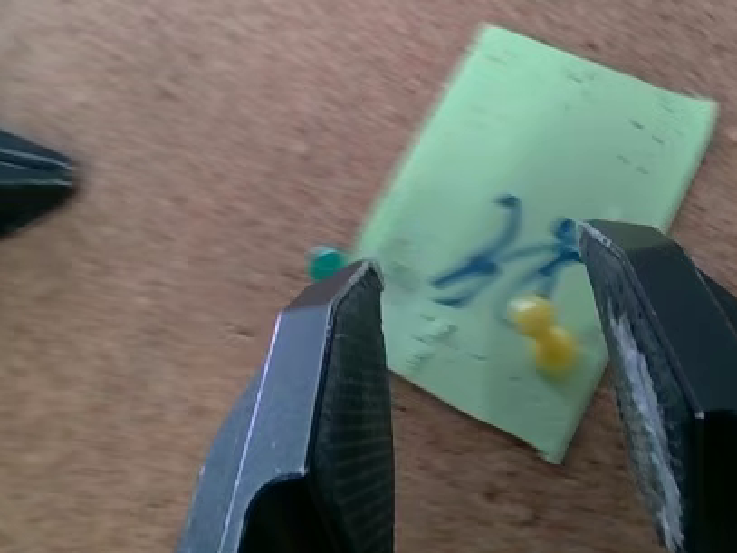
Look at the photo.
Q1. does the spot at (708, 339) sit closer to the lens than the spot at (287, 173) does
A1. Yes.

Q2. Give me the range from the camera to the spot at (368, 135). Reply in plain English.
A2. About 152 mm.

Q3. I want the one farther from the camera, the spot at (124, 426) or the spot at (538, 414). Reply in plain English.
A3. My answer is the spot at (124, 426).

